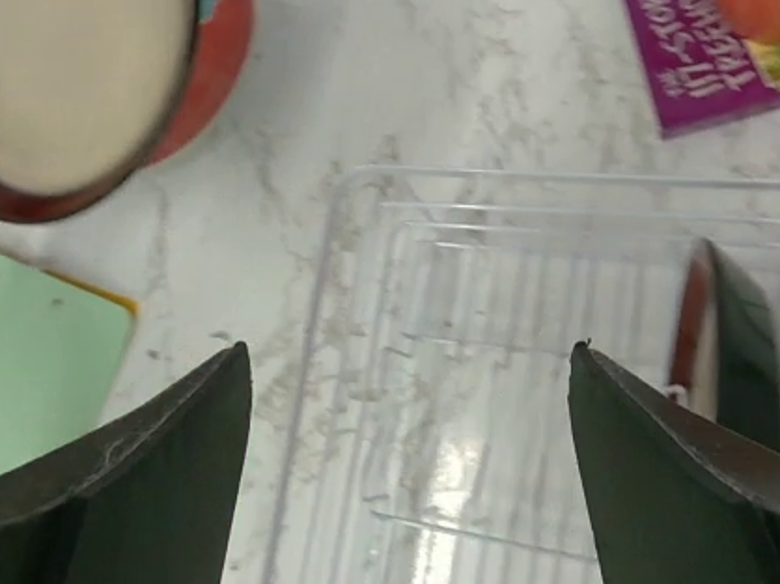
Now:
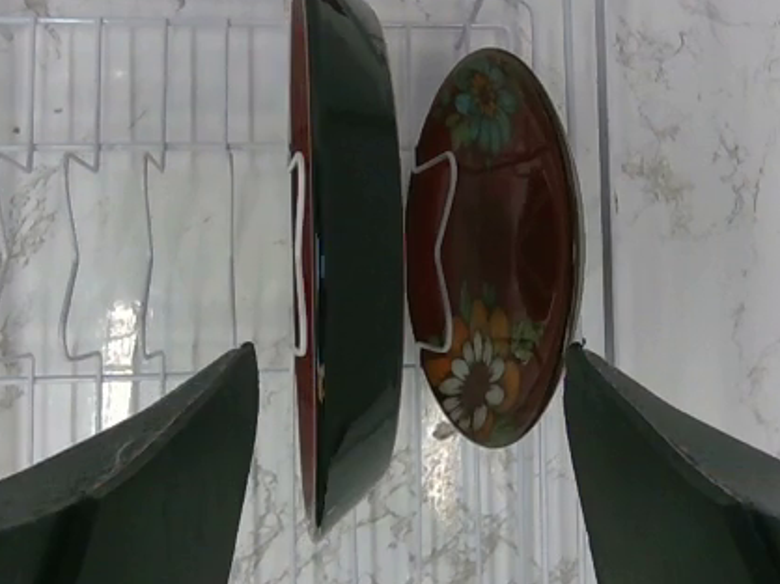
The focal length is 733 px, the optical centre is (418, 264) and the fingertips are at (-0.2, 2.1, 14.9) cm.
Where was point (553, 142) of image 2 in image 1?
out of view
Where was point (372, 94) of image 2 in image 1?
[755, 355]
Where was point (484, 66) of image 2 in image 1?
out of view
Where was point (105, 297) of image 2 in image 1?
[496, 469]
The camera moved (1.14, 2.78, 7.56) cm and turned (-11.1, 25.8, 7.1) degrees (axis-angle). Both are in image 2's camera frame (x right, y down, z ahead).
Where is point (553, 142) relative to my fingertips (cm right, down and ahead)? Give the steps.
Same point in image 1: out of view, so can't triangulate
Estimated depth ≈ 23.5 cm
Right of the camera = (x − centre x) × depth ÷ focal length = (553 − 418) × 23.5 ÷ 733 = 4.3 cm
Down from the camera = (y − centre y) × depth ÷ focal length = (142 − 264) × 23.5 ÷ 733 = -3.9 cm
From the fingertips = (right, down, depth) − fingertips = (4.3, -3.9, 23.5) − (-0.2, 2.1, 14.9) = (4.5, -6.0, 8.6) cm
Between the fingers? no
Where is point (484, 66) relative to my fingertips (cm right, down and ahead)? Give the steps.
Same point in image 1: out of view, so can't triangulate
Estimated depth ≈ 28.2 cm
Right of the camera = (x − centre x) × depth ÷ focal length = (484 − 418) × 28.2 ÷ 733 = 2.5 cm
Down from the camera = (y − centre y) × depth ÷ focal length = (66 − 264) × 28.2 ÷ 733 = -7.6 cm
From the fingertips = (right, down, depth) − fingertips = (2.5, -7.6, 28.2) − (-0.2, 2.1, 14.9) = (2.7, -9.7, 13.3) cm
Between the fingers? no
